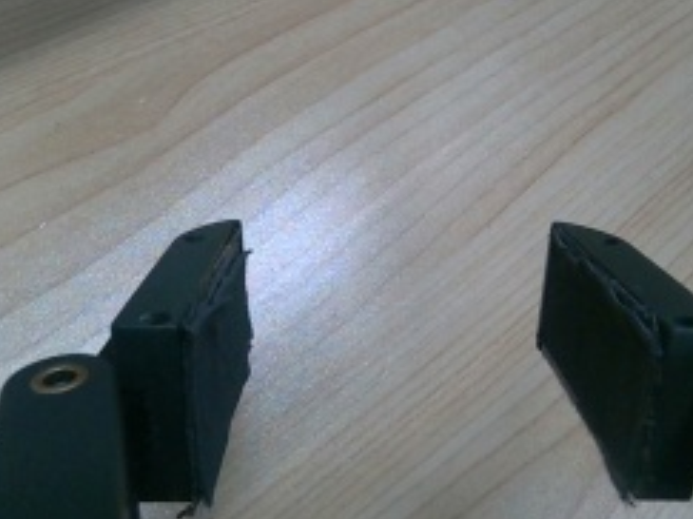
<question>Tell me if the surface at 457,426 is nearer to the camera than 300 mm. (Y/N)</question>
<answer>Y</answer>
<question>If I'm looking through this camera, how far away is the surface at 474,494, in millimeters? Number only.</question>
<answer>132</answer>
<question>What's the distance to the surface at 412,258 from the camera position, in millimeters? Number only.</question>
<answer>152</answer>
<question>Determine the distance from the surface at 369,263 to the surface at 620,471. Give it in millimeters. Number only.</question>
<answer>78</answer>
<question>Taking the surface at 55,406 as the closer one, how much farther is the surface at 369,263, in millimeters? Number only.</question>
<answer>80</answer>
<question>Which is closer: the surface at 4,283, the surface at 620,471?</question>
<answer>surface at 620,471</answer>
